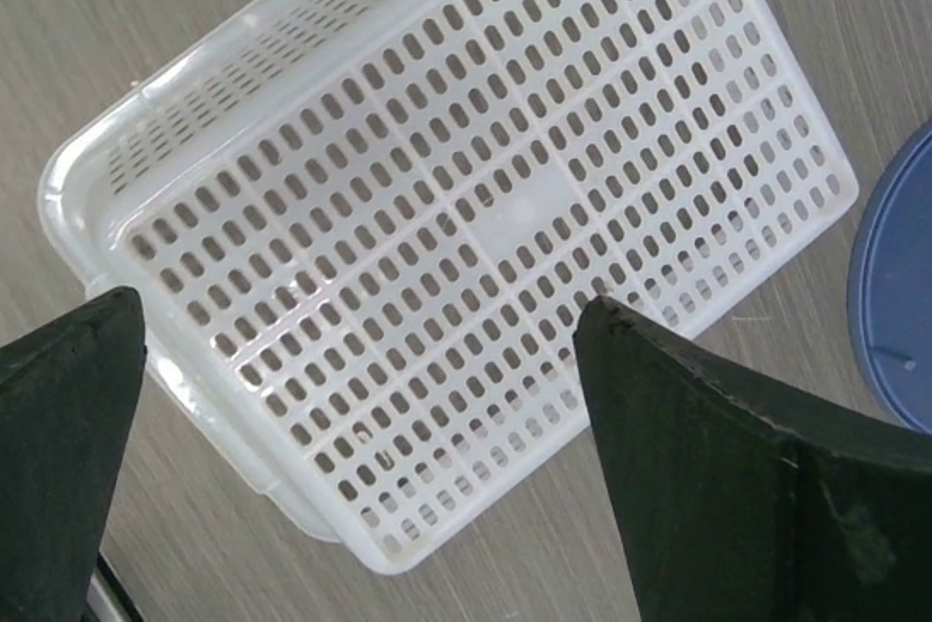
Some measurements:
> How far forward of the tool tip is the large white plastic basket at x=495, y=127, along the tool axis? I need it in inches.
5.1 in
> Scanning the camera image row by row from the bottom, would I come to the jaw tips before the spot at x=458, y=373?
no
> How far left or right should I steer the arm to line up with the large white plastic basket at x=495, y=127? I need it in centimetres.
right: 5.1 cm
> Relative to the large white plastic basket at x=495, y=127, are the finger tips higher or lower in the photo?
lower
